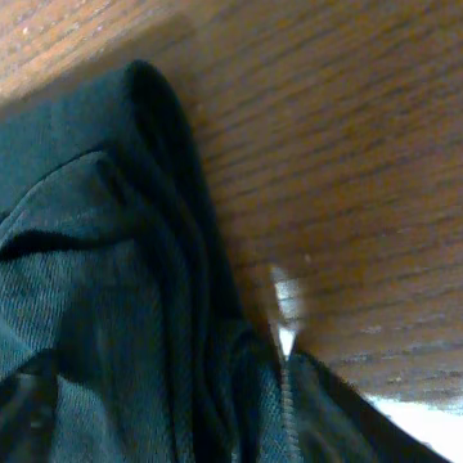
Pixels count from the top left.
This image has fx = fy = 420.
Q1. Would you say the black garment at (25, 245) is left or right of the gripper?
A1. left

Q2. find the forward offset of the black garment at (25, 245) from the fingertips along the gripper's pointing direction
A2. 2 cm

